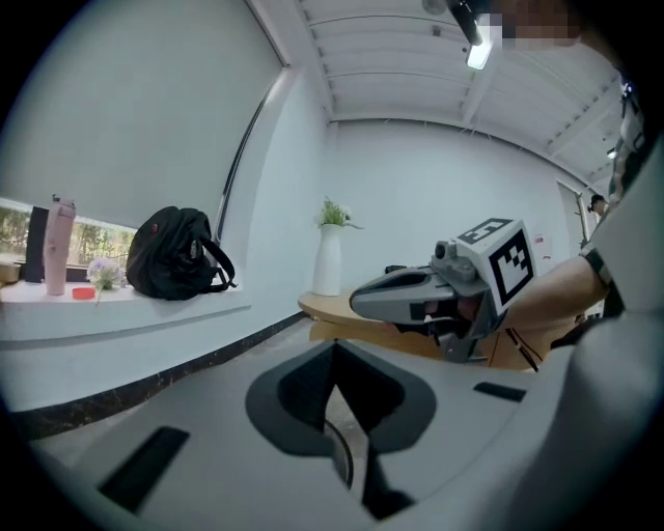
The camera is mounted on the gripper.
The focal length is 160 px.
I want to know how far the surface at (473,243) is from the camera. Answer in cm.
11.9 centimetres.
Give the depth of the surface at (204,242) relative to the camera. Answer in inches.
20.8 inches.
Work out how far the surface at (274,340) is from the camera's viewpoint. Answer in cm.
102.5 centimetres.
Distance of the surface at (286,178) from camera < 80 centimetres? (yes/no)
No.
